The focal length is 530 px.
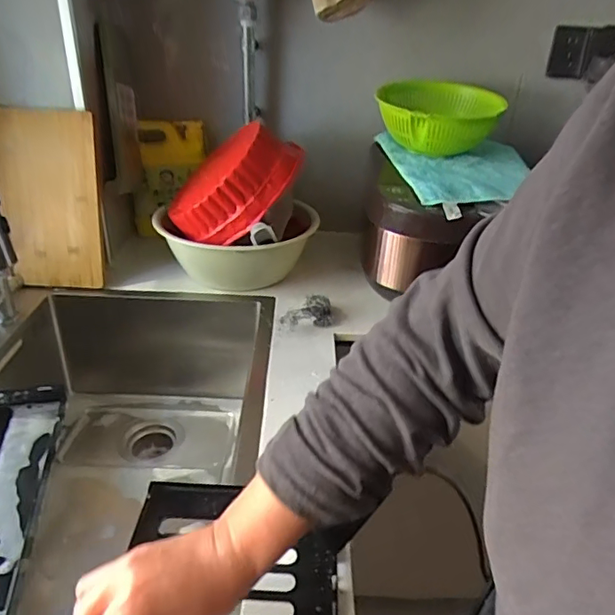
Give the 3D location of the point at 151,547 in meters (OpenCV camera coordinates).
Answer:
(-0.107, 0.165, 0.362)

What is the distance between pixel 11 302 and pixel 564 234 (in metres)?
0.762

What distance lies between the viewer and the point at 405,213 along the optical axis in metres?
0.765

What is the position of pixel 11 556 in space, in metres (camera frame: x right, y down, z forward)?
(-0.259, 0.218, 0.462)

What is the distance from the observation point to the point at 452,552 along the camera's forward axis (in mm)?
1115

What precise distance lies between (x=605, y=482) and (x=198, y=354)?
103.5 cm

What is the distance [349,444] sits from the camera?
0.361 m

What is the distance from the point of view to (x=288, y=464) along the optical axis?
14.42 inches

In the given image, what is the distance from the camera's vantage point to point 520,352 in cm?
24.3

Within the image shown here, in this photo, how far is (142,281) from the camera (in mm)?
883

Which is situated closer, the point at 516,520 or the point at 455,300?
the point at 516,520

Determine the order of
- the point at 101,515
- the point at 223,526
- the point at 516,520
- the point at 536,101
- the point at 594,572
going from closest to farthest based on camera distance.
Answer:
1. the point at 594,572
2. the point at 516,520
3. the point at 223,526
4. the point at 101,515
5. the point at 536,101

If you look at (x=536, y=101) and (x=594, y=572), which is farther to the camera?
(x=536, y=101)

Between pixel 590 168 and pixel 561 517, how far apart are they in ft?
0.473

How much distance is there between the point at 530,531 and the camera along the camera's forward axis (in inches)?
8.99

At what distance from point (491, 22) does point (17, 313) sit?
0.939 meters

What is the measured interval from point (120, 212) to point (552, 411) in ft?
2.792

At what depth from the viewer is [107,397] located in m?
0.927

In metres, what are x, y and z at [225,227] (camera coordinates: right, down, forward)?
(-0.128, -0.125, 0.822)

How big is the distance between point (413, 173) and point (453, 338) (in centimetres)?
53.1

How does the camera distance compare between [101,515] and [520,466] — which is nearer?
[520,466]

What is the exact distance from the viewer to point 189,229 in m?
0.841

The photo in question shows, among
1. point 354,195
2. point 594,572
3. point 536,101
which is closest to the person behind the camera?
point 594,572
